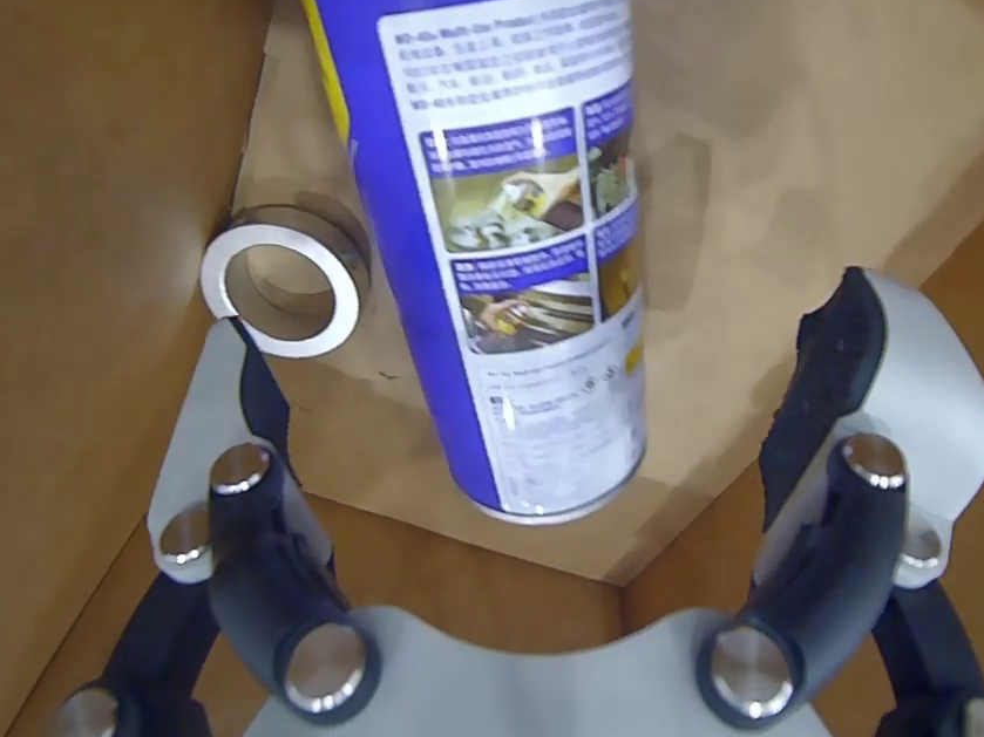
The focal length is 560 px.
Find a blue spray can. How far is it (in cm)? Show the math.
Position in the image: (487, 155)
Endpoints: (332, 111), (633, 96)
Size in the image = √((633 − 332)² + (111 − 96)²) = 301 px
True size ≈ 5.9 cm
Depth = focal length × true size ÷ size in the image = 560 × 5.9 ÷ 301 = 11.0 cm
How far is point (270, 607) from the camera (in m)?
0.065
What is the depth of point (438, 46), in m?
0.092
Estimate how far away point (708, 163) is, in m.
0.167
